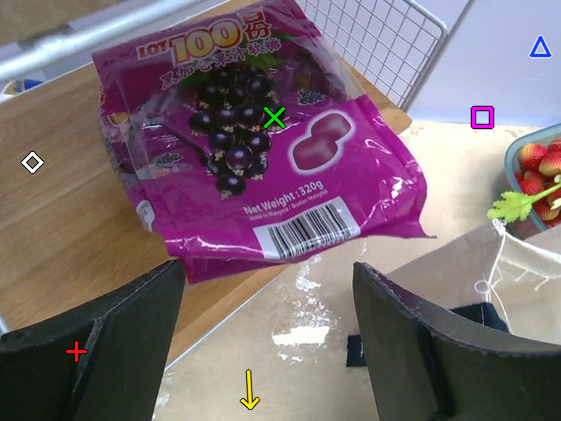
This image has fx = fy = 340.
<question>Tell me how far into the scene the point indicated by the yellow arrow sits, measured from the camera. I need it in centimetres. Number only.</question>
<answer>39.1</answer>
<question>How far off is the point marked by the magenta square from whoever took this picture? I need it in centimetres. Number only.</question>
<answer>60.6</answer>
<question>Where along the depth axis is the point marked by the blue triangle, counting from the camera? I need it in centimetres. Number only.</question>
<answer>47.5</answer>
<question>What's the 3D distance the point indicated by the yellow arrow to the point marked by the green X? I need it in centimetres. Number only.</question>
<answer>34.8</answer>
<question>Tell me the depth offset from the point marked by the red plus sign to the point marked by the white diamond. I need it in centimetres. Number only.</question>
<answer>14.8</answer>
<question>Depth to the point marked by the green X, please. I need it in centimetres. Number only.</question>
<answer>17.9</answer>
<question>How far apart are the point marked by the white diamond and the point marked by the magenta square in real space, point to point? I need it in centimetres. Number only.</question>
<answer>66.0</answer>
